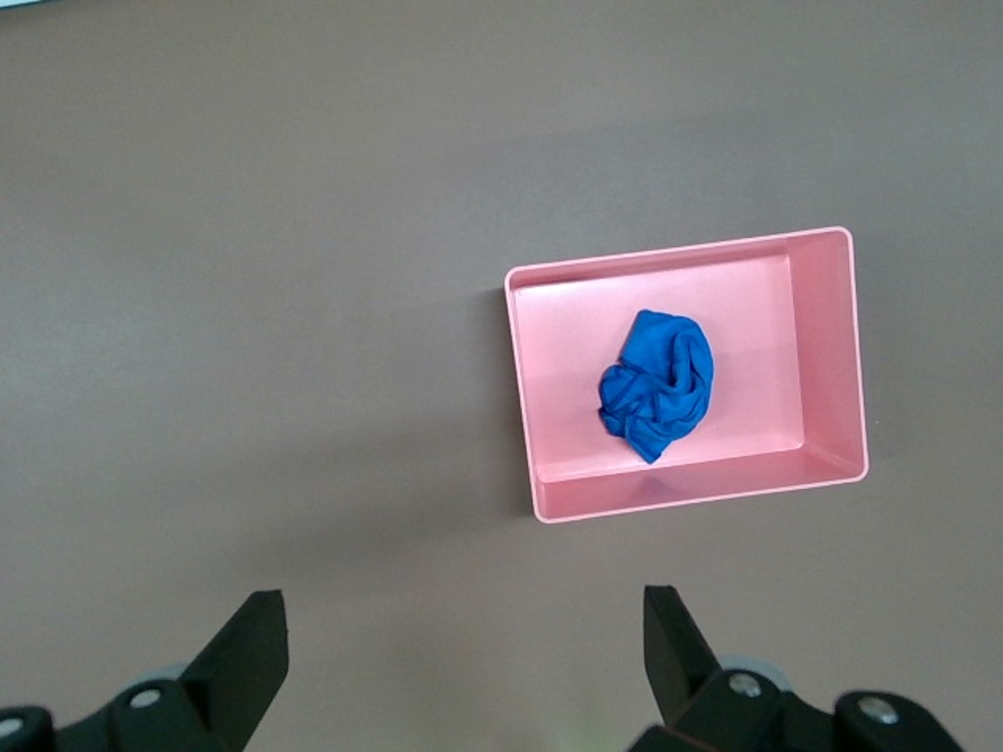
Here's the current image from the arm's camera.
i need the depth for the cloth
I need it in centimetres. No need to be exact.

Approximately 62 centimeters

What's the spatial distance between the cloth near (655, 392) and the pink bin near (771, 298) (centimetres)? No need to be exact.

Approximately 17 centimeters

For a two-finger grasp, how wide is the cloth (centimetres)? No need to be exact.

Approximately 10 centimeters

